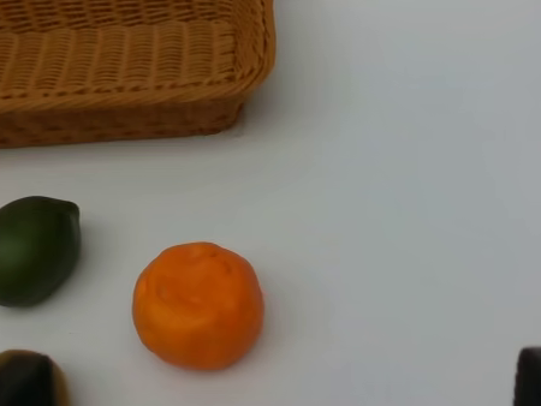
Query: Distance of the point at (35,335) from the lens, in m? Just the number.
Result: 0.446
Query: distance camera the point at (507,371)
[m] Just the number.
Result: 0.412
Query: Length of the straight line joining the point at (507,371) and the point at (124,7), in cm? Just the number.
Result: 45.8
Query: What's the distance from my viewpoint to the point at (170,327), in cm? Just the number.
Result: 38.0
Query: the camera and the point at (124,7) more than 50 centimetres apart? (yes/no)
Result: Yes
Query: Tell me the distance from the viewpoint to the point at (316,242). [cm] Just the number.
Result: 48.4
